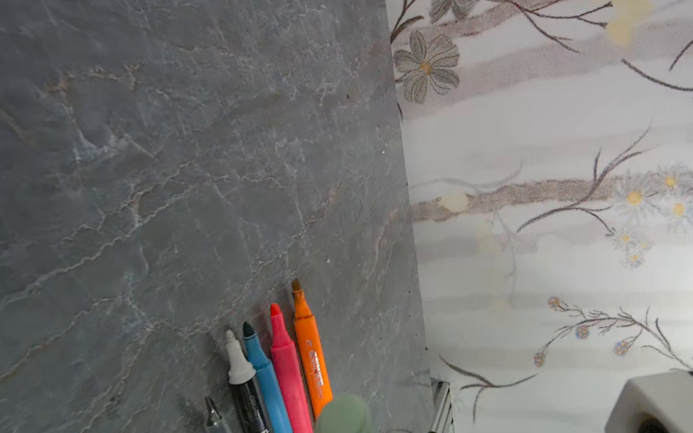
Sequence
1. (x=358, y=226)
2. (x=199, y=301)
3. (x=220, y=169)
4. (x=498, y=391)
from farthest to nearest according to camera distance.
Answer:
1. (x=498, y=391)
2. (x=358, y=226)
3. (x=220, y=169)
4. (x=199, y=301)

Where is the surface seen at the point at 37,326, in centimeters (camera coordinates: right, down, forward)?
(-10.5, 3.7, 14.7)

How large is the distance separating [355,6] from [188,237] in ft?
1.134

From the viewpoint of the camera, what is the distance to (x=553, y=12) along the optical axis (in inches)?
22.45

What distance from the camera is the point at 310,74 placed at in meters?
0.350

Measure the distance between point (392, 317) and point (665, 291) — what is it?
16.93 inches

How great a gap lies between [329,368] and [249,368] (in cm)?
11.8

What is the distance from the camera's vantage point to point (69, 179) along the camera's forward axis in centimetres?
16.4

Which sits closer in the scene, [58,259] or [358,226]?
[58,259]

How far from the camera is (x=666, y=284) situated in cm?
54.8

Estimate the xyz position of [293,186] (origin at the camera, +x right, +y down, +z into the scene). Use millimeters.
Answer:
(-37, -19, 306)

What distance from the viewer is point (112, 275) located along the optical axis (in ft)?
0.569

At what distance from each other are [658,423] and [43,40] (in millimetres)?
236

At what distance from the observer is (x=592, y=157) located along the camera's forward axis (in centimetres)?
57.0

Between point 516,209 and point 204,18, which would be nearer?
point 204,18

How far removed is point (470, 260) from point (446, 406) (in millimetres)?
246

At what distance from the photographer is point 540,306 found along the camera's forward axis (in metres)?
0.626

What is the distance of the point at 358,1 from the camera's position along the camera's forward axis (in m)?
0.472

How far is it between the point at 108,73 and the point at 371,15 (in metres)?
0.390

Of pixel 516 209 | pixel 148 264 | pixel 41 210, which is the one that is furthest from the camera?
pixel 516 209

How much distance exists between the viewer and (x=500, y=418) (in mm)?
678

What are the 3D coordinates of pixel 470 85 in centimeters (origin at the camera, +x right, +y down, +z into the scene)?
(19.5, -18.7, 62.8)
